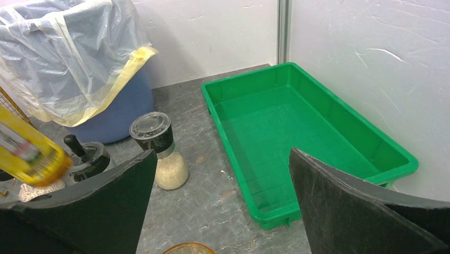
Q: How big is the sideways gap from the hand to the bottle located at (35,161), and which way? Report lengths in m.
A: 0.176 to the left
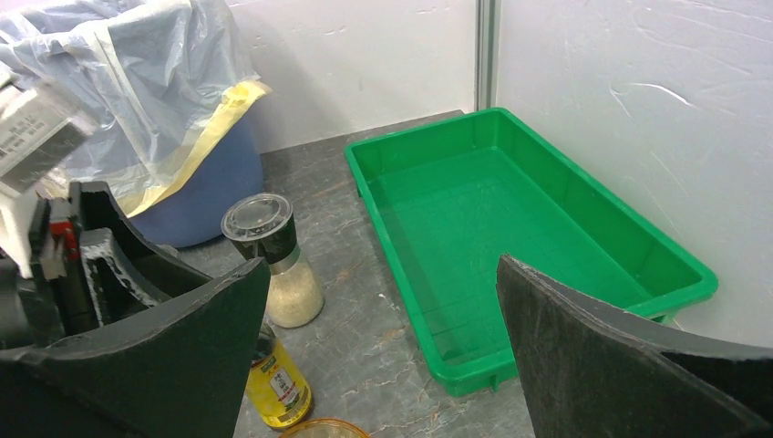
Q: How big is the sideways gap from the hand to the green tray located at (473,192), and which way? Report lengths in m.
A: 0.123 to the right
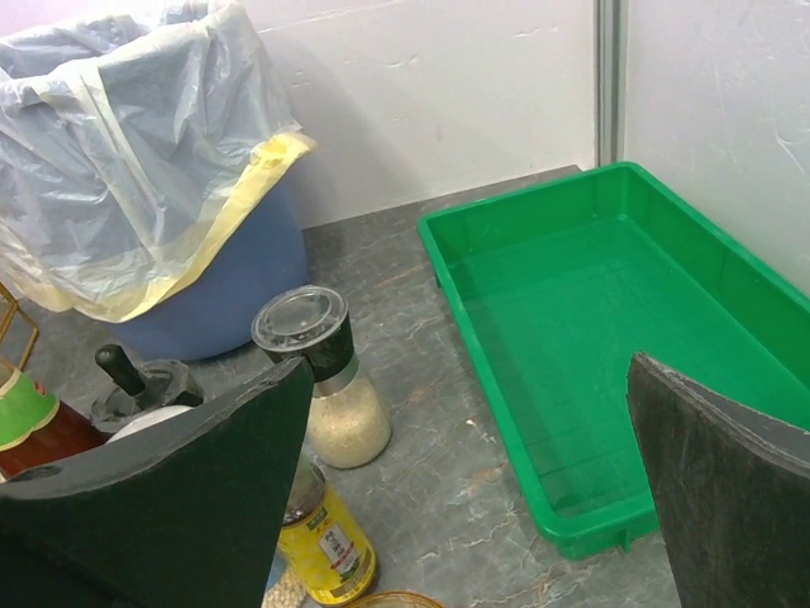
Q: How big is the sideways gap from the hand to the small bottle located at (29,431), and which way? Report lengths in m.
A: 0.249 to the left
